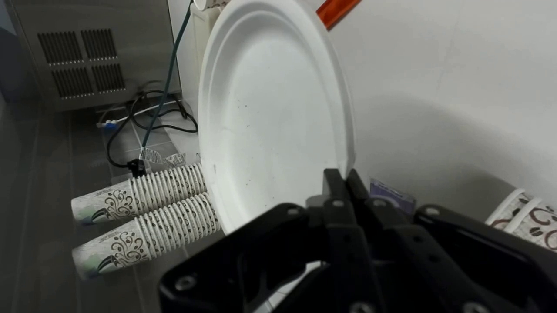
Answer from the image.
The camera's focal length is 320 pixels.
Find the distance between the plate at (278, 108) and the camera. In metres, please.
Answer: 0.248 m
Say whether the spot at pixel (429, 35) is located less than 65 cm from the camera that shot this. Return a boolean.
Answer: true
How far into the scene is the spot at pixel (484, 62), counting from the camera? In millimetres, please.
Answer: 261 mm
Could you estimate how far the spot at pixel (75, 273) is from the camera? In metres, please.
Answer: 0.668 m
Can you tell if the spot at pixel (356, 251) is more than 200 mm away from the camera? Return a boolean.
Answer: false
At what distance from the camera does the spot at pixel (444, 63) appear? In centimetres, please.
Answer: 29.0 cm
